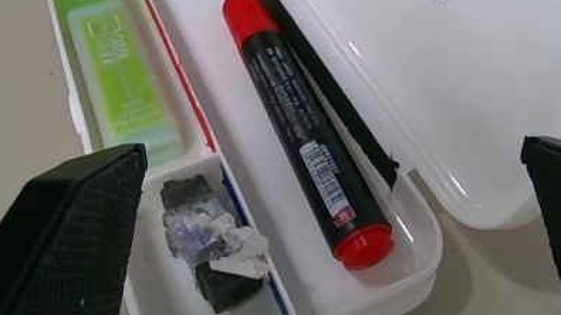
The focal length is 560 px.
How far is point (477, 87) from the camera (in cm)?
16.5
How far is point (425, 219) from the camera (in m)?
0.17
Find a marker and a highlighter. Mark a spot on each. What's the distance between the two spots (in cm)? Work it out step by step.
Marker: pixel (298, 121), depth ~ 19.0 cm
Highlighter: pixel (122, 57), depth ~ 21.6 cm
Difference across the image ~ 7.2 cm
Depth difference = 21.6 - 19.0 = 2.6 cm
Straight-line distance = sqrt(difference across the image**2 + depth difference**2) = sqrt(7.2**2 + 2.6**2) = 7.7 cm
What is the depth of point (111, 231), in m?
0.08
